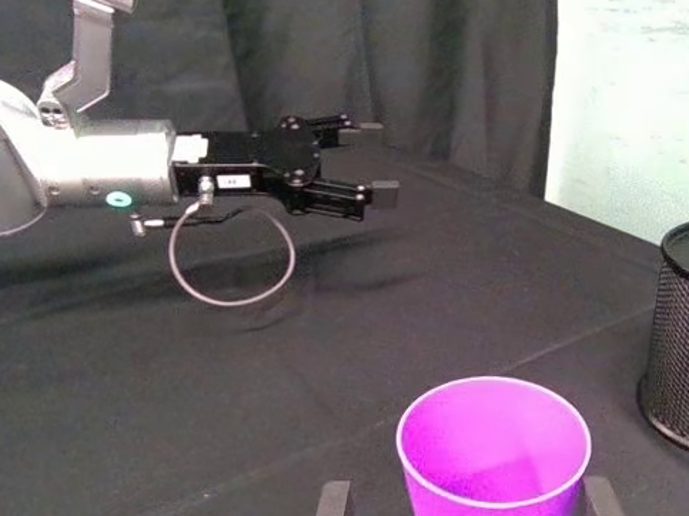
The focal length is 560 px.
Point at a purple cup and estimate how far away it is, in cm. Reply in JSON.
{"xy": [492, 449], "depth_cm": 22.8}
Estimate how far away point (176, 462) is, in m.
0.294
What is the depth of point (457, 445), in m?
0.225
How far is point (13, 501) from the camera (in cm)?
27.4
